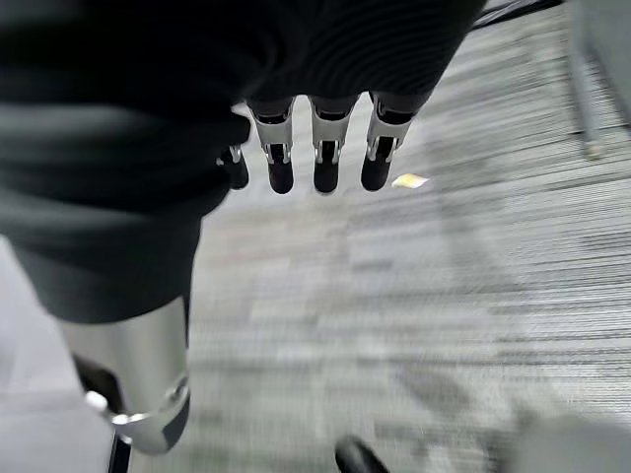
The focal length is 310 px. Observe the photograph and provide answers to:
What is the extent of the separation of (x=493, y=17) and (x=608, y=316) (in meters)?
0.750

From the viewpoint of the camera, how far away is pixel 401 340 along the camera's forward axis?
24.88 inches

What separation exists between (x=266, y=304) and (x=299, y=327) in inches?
4.07

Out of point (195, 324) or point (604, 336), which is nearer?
point (604, 336)

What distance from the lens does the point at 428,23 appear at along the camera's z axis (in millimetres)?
71

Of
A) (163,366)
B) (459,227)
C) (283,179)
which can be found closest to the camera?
(163,366)

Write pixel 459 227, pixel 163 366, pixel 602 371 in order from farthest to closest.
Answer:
pixel 459 227
pixel 602 371
pixel 163 366

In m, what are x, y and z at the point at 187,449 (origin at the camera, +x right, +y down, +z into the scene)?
(-0.248, 0.442, 0.695)

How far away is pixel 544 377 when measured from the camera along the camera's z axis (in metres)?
0.536

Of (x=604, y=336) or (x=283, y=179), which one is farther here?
(x=604, y=336)

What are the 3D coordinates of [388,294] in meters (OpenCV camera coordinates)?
(0.192, 0.093, 0.671)

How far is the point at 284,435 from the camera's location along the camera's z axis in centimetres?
65.0

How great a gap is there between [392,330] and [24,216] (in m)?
0.665

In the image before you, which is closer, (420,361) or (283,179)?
(283,179)

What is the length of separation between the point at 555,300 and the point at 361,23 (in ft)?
2.250

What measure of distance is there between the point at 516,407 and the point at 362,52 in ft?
2.173

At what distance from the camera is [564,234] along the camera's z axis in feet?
1.956

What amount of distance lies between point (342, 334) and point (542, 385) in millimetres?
357

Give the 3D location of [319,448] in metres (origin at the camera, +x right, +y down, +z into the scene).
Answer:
(0.040, 0.392, 0.620)

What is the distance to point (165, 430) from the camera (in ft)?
0.290

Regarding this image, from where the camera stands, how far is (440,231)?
2.227ft

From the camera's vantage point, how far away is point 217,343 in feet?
2.505

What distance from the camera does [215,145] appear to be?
0.062 m
